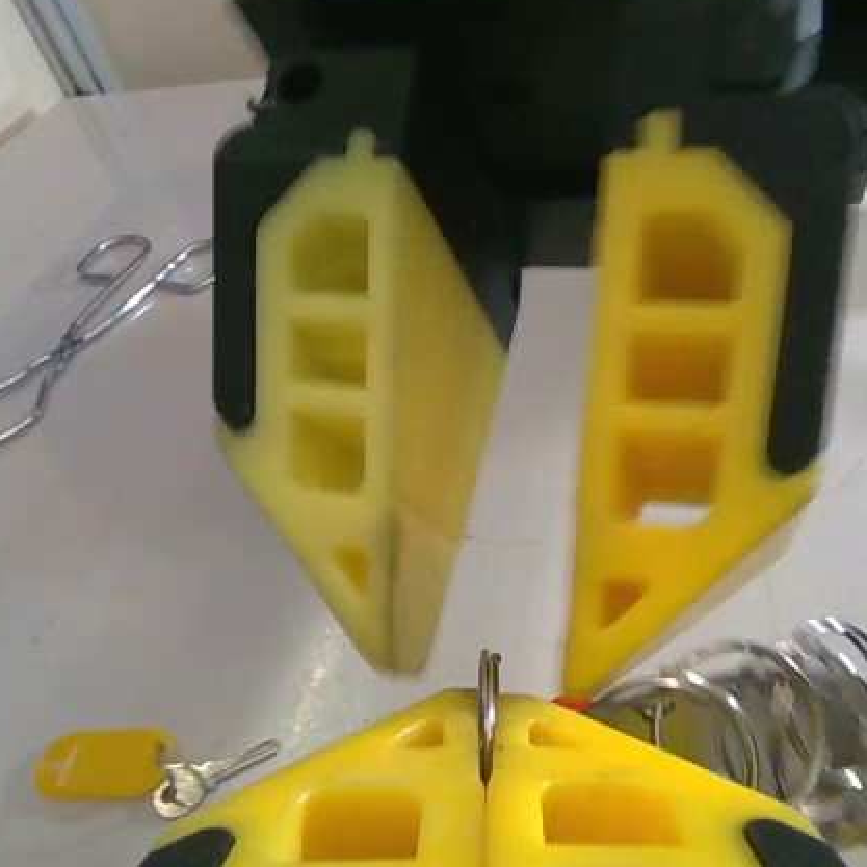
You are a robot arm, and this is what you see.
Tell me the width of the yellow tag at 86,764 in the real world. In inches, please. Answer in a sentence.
From the image, the width of the yellow tag at 86,764 is estimated at 0.9 in.
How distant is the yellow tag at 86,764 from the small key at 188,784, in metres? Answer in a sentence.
The straight-line distance between the small key at 188,784 and the yellow tag at 86,764 is 0.037 m.
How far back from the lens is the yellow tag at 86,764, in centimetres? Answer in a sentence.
Measured from the camera, the yellow tag at 86,764 is 25.8 cm away.
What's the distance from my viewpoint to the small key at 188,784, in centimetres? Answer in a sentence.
The distance from the camera to the small key at 188,784 is 25.0 cm.
